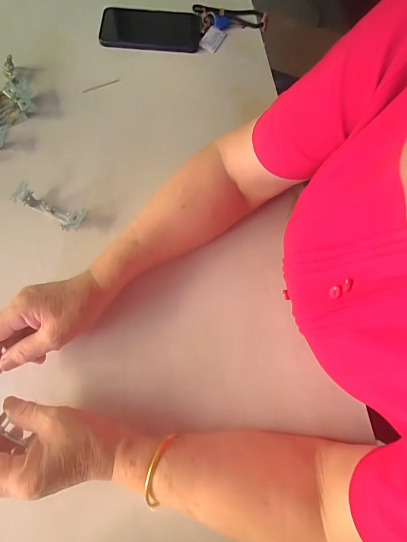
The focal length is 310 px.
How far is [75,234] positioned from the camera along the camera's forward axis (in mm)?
405

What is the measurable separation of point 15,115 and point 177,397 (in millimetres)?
470

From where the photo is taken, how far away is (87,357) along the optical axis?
1.210 ft

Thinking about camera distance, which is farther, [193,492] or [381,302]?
[193,492]

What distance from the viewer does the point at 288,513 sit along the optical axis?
28.8cm

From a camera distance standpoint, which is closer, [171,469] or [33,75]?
[171,469]

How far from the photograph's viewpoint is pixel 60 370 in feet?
1.19

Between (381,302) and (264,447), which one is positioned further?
(264,447)

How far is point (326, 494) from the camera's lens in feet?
0.97

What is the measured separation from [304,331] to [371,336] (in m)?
0.07

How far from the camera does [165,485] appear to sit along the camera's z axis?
29.3 cm

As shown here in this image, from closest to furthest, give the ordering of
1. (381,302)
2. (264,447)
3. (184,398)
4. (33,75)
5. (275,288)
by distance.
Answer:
(381,302) < (264,447) < (184,398) < (275,288) < (33,75)

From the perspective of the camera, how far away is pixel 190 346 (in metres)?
0.39

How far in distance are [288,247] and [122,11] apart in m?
0.53

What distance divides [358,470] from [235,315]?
0.619 ft

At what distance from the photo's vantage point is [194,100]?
48.9cm

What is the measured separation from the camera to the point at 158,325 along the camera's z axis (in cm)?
38.4

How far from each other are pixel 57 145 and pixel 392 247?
43.7cm

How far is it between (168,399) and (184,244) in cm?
18.8

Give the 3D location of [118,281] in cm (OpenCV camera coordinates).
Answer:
(-9.7, 1.1, 34.2)

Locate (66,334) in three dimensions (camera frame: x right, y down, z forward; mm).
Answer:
(-143, 66, 311)

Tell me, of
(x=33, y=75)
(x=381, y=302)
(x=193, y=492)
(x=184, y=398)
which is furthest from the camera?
(x=33, y=75)

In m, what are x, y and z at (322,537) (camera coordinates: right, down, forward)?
(0.101, 0.229, 0.279)
